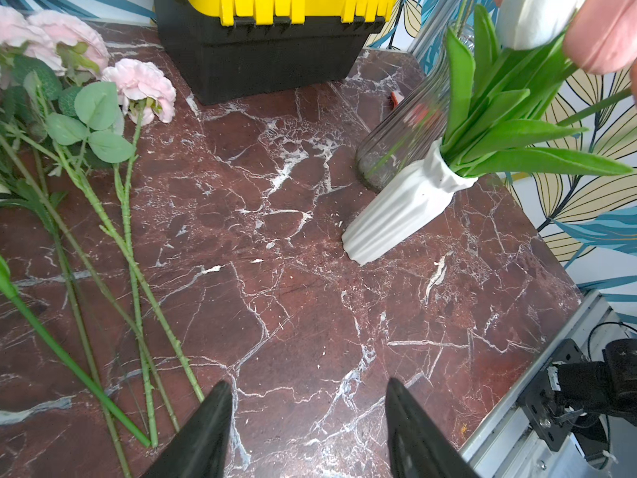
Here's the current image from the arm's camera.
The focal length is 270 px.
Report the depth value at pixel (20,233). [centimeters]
I'd say 24.6 cm.
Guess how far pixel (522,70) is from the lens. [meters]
Looks like 0.186 m.
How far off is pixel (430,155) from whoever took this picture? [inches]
It's about 10.1 in away.
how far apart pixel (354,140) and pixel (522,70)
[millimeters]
Around 339 mm, point to point.
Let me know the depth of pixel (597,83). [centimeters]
55.4 cm or so.
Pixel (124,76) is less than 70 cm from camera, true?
Yes.
